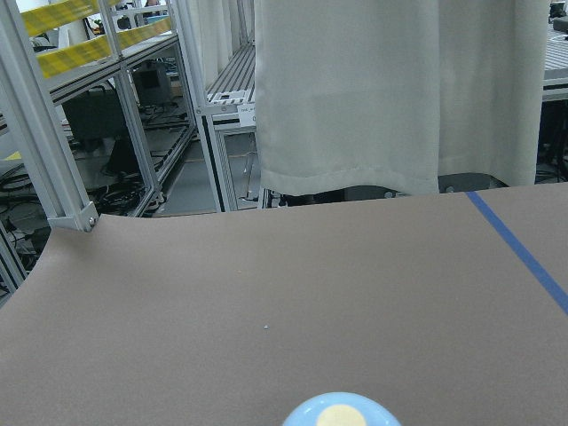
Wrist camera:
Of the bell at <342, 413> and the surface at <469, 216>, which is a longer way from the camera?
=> the surface at <469, 216>
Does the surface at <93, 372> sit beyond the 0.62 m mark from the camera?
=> no
